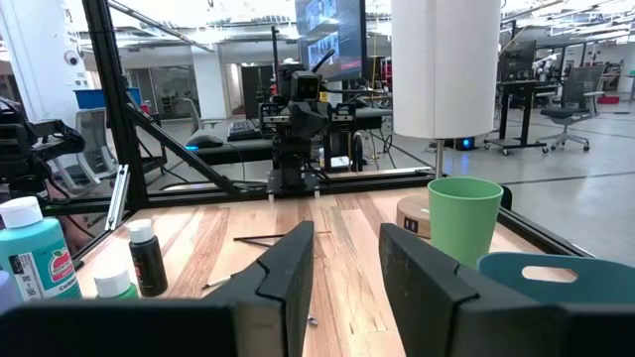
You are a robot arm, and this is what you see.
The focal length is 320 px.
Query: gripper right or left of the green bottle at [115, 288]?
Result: Right
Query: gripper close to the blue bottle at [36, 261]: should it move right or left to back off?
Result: Right
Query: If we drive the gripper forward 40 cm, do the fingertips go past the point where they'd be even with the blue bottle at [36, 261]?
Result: Yes
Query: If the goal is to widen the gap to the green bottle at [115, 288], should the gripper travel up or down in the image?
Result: Up
